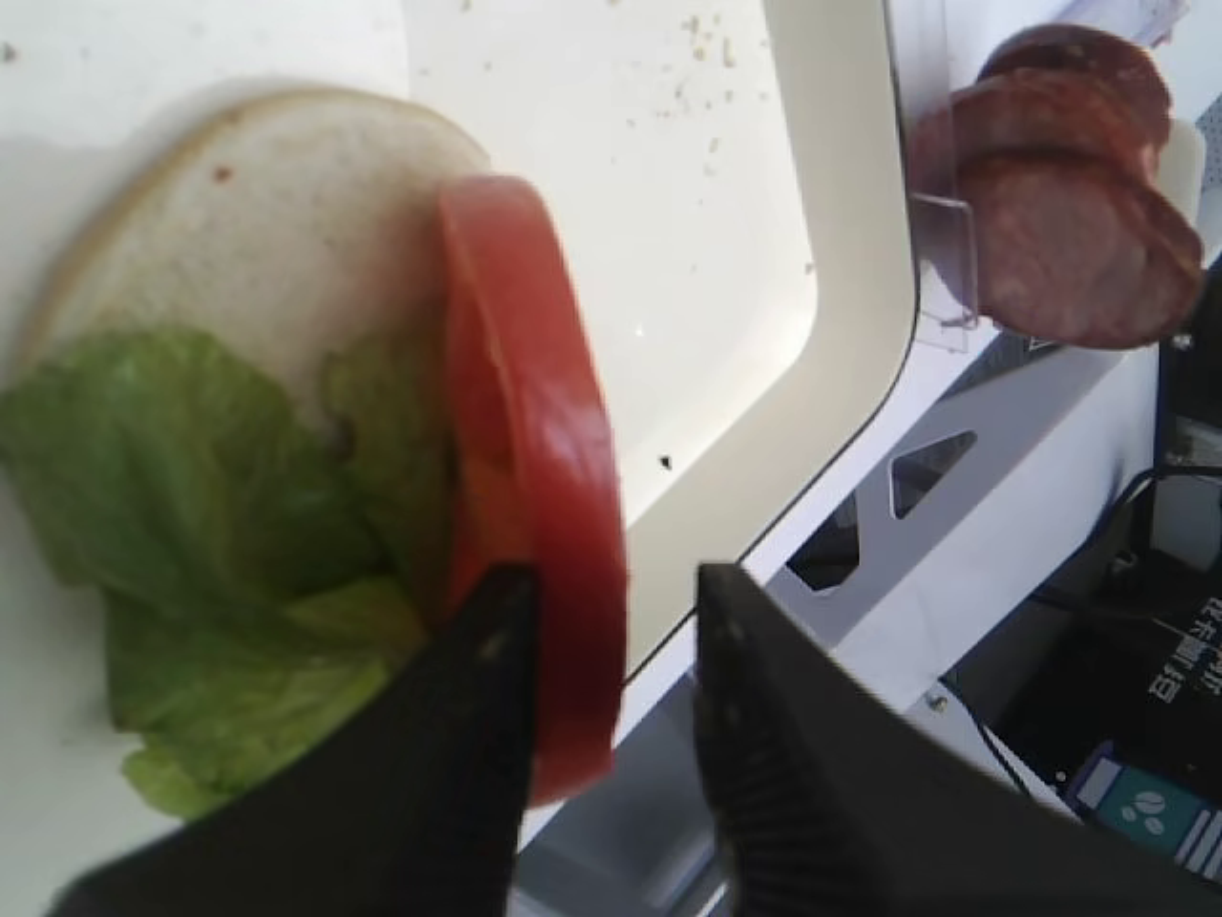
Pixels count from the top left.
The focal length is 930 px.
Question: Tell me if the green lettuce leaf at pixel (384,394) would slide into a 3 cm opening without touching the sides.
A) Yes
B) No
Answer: A) Yes

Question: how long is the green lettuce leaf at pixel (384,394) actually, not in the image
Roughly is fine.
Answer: 4 cm.

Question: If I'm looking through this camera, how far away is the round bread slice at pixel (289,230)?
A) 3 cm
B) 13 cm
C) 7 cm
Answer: B) 13 cm

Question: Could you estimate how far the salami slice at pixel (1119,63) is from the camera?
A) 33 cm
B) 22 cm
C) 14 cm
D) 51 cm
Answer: B) 22 cm

